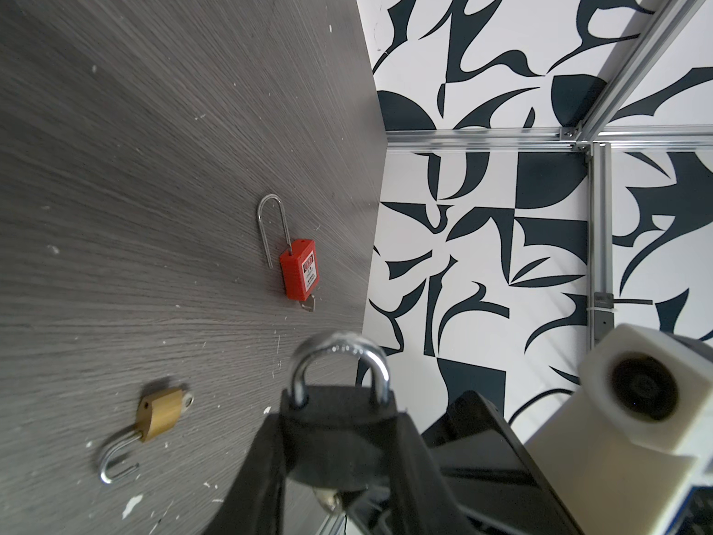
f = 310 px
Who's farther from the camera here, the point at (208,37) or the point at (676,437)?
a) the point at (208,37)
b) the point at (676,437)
a
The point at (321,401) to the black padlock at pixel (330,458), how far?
1.4 centimetres
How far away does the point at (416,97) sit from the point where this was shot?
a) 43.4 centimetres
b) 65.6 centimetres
b
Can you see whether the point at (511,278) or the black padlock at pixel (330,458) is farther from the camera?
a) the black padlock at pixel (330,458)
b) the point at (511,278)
b
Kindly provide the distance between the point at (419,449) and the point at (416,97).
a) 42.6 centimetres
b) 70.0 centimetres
b
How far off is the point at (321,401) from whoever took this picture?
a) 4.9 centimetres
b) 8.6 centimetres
b
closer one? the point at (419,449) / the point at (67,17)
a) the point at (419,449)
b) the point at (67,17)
a
